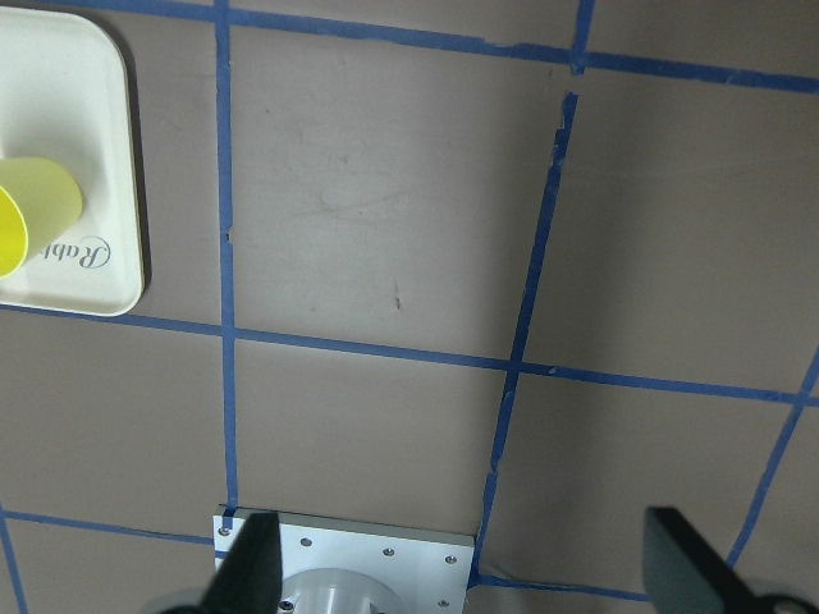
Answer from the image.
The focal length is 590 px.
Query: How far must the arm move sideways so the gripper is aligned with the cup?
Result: 26.6 cm to the left
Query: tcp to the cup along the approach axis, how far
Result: 25.2 cm
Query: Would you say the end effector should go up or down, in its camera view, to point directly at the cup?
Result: Up
